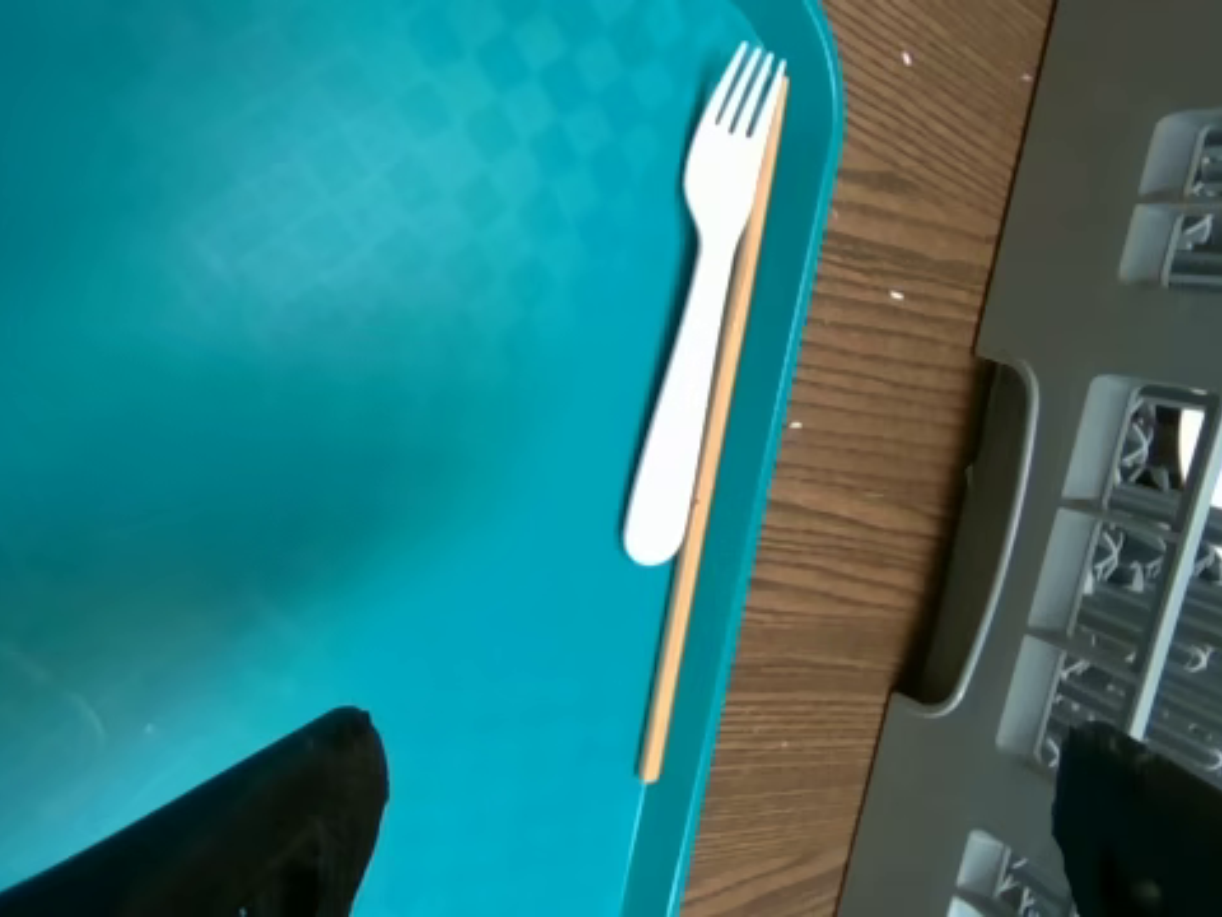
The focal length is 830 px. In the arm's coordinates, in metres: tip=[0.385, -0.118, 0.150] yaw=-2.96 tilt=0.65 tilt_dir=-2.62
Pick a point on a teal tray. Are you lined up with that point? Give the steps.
Teal tray: pixel (299, 233)
Where the gripper would land if it went straight down: (379, 464)
Gap right in the picture ≈ -0.014 m
Gap up in the picture ≈ 0.058 m
Picture right, in the arm's axes = (cos(yaw), sin(yaw)) = (cos(-2.96), sin(-2.96)) = (-0.984, -0.181)
Picture up, in the arm's axes = (-sin(yaw), cos(yaw)) = (0.181, -0.984)
Move = gap right × picture right + gap up × picture up = -0.014 × (-0.984, -0.181) + 0.058 × (0.181, -0.984) = (0.024, -0.055) m
Target = tip + move = (0.385, -0.118) + (0.024, -0.055) = (0.409, -0.173) m
Length of the move = √(0.024² + (-0.055)²) = 0.060 m
Lined up (within 0.02 m)? 0.060 ≥ 0.02, so no
